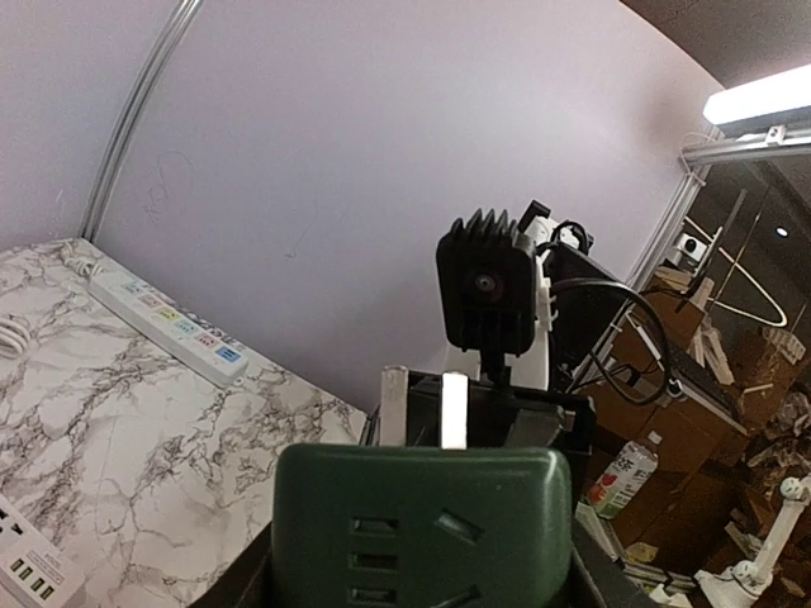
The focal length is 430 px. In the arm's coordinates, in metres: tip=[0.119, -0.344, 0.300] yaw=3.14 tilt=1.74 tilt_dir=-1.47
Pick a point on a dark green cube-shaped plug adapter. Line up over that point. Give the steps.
Dark green cube-shaped plug adapter: at (382, 526)
Spot straight below the gripper: below the picture
Error right in the picture ≈ -0.017 m
Error up in the picture ≈ -0.024 m, ignoring height (the point only appears above the landing spot because of the viewpoint)
Picture right, in the arm's axes = (cos(yaw), sin(yaw)) = (cos(3.14), sin(3.14)) = (-1.000, 0.002)
Picture up, in the arm's axes = (-sin(yaw), cos(yaw)) = (-0.002, -1.000)
Move = error right * picture right + error up * picture up = -0.017 * (-1.000, 0.002) + (-0.024) * (-0.002, -1.000) = (0.017, 0.024) m
Target = tip + move = (0.119, -0.344) + (0.017, 0.024) = (0.136, -0.320) m
Distance to move = sqrt(0.017^2 + 0.024^2) = 0.029 m
Already lined up (within 0.02 m)? 0.029 >= 0.02, so no
